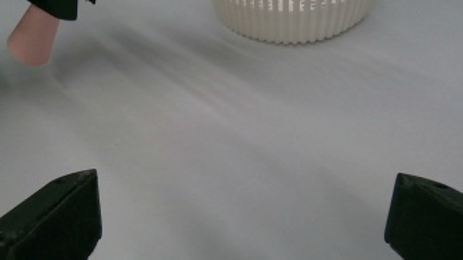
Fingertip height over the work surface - 60 millimeters
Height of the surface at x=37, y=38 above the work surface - 52 millimeters
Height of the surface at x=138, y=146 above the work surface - 0 millimeters
